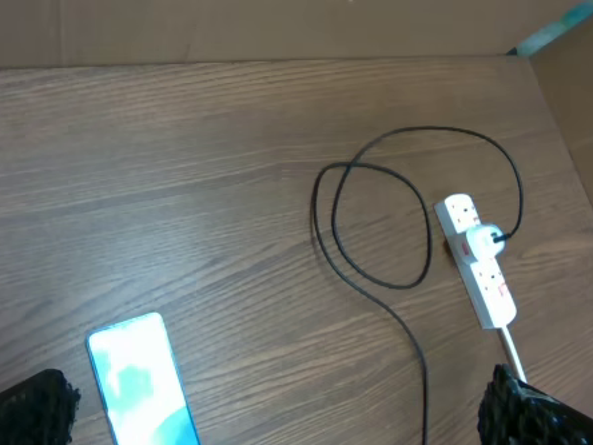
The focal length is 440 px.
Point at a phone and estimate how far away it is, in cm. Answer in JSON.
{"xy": [155, 436], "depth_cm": 43.0}
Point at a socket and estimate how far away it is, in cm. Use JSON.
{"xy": [482, 274], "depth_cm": 65.3}
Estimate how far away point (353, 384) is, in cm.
54.7
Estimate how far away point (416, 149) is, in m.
0.701
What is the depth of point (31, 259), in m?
0.432
